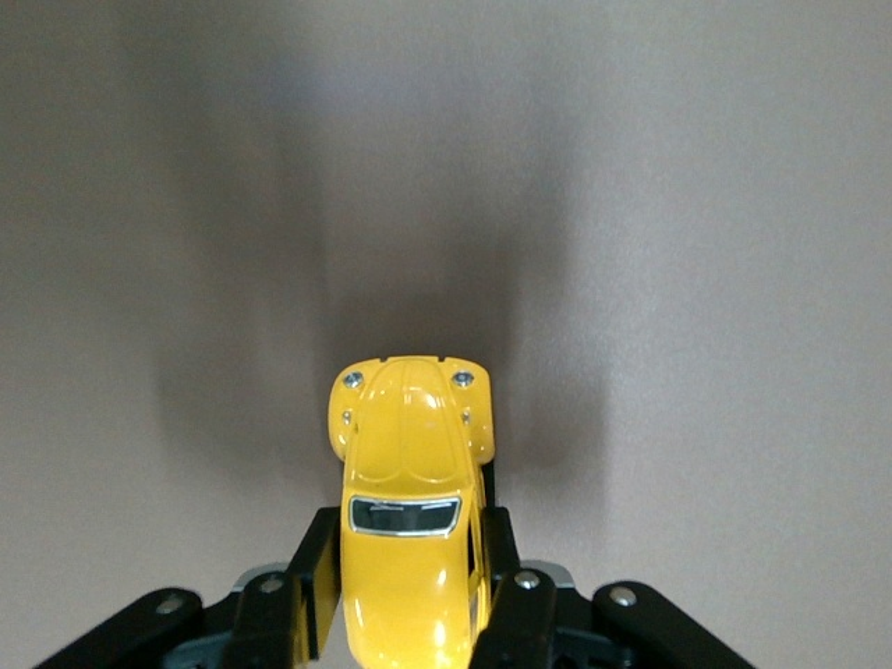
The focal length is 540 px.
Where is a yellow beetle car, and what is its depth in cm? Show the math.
Location: (410, 418)
Edges: (342, 512), (480, 512)
Size in pixels = 480 − 342 = 138 px
Actual size ≈ 3.4 cm
Distance from the camera = focal length × actual size ÷ size in pixels = 540 × 3.4 ÷ 138 = 13.3 cm
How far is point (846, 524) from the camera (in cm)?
16.2
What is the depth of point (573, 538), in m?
0.17
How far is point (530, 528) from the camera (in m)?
0.17
